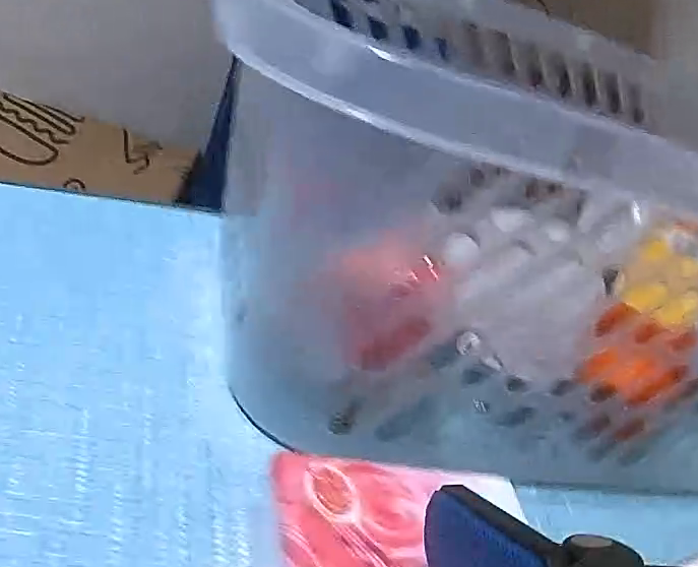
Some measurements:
distance from camera to pixel (38, 80)? Answer in a sentence.
The depth is 0.904 m.
For this image, determine the depth of pixel (174, 14). Answer in a sentence.
Its depth is about 0.895 m.
Which is nearer to the camera, would you say: pixel (662, 46) or pixel (474, 170)? Tell me briefly.
Pixel (474, 170), by the look of it.
camera to pixel (651, 132) distance pls
Tell me briefly.
Depth: 0.365 m.
how far away is pixel (474, 170) from pixel (271, 143)
Answer in a sentence.
It comes to 0.053 m.
